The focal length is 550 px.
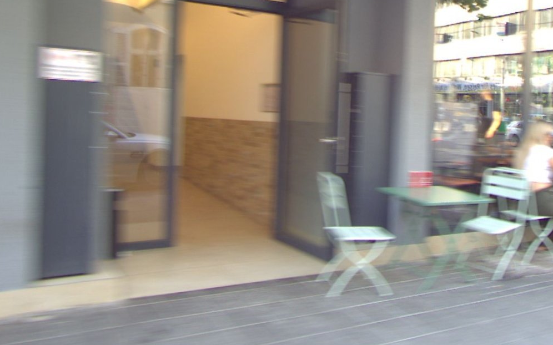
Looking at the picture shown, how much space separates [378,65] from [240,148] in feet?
7.85

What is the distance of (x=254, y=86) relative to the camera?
6.62m

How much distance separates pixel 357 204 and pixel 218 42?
376cm

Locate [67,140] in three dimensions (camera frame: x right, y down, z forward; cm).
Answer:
(-144, -22, 392)

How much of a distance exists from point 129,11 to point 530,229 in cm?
826

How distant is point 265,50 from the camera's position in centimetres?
632

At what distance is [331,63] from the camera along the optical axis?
481 centimetres

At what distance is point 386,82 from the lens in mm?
5098

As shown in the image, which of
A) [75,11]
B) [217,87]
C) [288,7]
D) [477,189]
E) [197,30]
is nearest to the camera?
[75,11]

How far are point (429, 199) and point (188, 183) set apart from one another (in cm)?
514

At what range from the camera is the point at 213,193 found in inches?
315

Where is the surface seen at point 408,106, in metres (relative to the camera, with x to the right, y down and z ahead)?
(1.26, -0.60, 5.06)

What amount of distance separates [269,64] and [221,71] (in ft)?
5.02

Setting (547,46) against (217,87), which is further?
(547,46)

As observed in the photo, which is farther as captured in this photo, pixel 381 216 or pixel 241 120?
pixel 241 120

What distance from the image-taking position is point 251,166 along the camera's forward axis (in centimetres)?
676

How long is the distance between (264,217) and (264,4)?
234cm

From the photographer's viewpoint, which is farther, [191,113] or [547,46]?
[547,46]

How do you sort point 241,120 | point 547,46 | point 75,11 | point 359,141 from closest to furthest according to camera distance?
point 75,11
point 359,141
point 241,120
point 547,46

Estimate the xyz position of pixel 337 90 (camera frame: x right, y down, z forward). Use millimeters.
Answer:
(553, -716, 4888)

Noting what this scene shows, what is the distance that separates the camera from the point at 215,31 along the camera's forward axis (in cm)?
783

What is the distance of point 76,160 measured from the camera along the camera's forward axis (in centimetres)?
396

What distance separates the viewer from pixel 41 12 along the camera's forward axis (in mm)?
4120
